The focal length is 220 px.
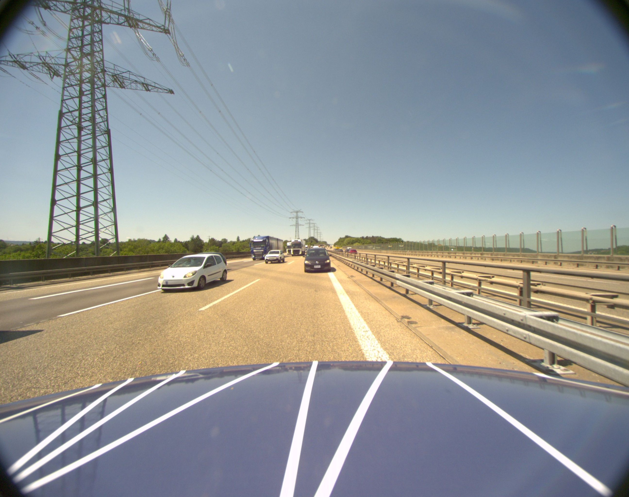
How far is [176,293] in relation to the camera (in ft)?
30.3

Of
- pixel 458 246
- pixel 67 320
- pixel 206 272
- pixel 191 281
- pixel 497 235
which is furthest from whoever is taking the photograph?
pixel 458 246

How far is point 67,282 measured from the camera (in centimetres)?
1326

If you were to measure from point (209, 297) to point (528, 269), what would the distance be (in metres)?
25.5

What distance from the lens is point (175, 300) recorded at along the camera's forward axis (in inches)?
312

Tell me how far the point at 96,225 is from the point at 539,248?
207 ft

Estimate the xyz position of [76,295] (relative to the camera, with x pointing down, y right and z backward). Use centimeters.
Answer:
(191, -1030, -952)

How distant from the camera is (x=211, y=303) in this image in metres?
7.23

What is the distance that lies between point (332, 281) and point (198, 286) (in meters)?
5.98

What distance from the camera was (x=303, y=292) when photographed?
28.2ft

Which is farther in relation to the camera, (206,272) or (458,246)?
(458,246)

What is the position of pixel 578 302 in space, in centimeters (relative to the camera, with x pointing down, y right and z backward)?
(100, 508, -427)

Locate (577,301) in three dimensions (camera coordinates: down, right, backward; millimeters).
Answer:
(990, 5113, -4307)

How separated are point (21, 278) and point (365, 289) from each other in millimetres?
17445

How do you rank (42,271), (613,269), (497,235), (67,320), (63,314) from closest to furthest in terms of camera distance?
1. (67,320)
2. (63,314)
3. (42,271)
4. (613,269)
5. (497,235)

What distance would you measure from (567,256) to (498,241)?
8.86m

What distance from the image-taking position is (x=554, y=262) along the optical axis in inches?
880

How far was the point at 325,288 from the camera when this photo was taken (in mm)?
9236

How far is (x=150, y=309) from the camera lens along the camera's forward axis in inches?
264

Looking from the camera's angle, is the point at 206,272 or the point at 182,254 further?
the point at 182,254

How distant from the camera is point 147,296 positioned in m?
8.76

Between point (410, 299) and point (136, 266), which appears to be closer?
point (410, 299)

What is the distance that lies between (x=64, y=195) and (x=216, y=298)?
50808 mm
